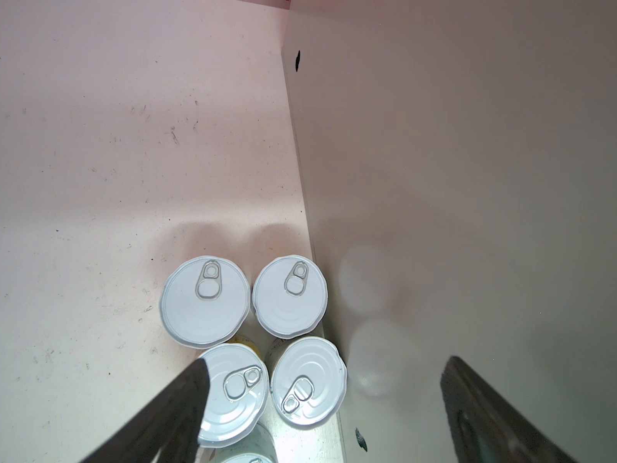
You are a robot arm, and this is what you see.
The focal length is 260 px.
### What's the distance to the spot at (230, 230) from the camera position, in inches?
Approx. 12.4 inches

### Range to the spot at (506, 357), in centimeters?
Approx. 10.3 centimeters

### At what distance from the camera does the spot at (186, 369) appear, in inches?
Approx. 3.4 inches

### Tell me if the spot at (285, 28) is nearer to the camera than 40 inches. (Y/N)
Y

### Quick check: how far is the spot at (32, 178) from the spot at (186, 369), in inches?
Approx. 12.5 inches

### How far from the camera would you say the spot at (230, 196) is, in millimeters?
Approx. 324 millimeters

